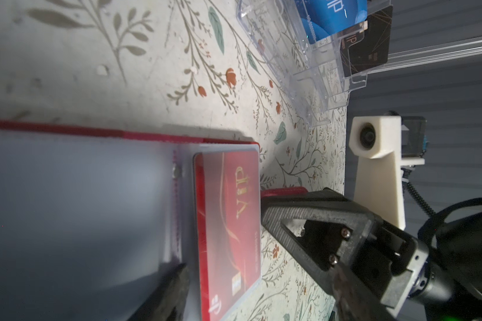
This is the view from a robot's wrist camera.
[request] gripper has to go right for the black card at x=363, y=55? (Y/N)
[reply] Y
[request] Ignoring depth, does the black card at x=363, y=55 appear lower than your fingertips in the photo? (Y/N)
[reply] N
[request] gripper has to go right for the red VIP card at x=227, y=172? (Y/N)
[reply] N
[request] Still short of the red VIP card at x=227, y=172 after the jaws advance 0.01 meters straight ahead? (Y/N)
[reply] Y
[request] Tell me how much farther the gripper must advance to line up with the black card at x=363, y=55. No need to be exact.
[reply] Approx. 8 inches
